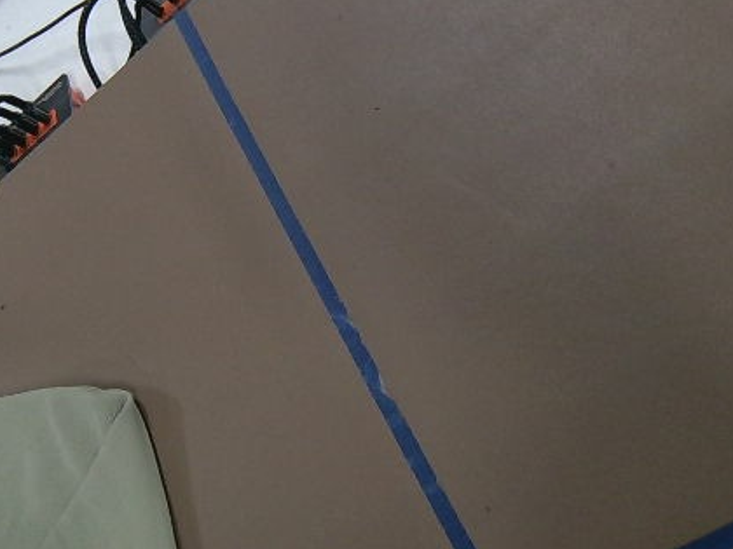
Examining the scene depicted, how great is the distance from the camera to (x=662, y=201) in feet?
1.23

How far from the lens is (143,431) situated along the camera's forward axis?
0.48 metres

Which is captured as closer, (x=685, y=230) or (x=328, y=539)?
(x=685, y=230)

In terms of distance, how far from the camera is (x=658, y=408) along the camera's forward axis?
1.203 feet

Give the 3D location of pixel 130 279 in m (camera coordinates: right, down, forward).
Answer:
(-0.148, 0.003, 0.498)

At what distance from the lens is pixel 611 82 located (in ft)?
1.28

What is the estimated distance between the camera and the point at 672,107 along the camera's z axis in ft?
1.24

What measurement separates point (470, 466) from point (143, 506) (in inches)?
7.80

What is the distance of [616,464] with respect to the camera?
371mm

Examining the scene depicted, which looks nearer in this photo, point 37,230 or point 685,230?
point 685,230

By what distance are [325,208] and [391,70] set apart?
3.22 inches

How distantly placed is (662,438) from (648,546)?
0.159 ft

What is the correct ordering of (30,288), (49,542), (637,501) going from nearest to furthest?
(637,501) → (49,542) → (30,288)

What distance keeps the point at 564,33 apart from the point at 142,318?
0.949 ft

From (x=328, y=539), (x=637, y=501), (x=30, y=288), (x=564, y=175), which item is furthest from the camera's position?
(x=30, y=288)

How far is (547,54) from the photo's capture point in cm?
40.5

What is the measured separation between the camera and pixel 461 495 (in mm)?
398

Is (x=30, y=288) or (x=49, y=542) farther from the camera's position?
(x=30, y=288)

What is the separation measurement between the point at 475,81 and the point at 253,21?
0.14 metres

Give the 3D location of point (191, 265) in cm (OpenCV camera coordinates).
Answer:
(-10.5, -0.5, 47.9)

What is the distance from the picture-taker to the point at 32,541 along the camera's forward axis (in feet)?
1.66

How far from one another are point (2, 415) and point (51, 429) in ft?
0.15

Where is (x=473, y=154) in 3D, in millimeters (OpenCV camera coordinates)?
(54, -61, 414)
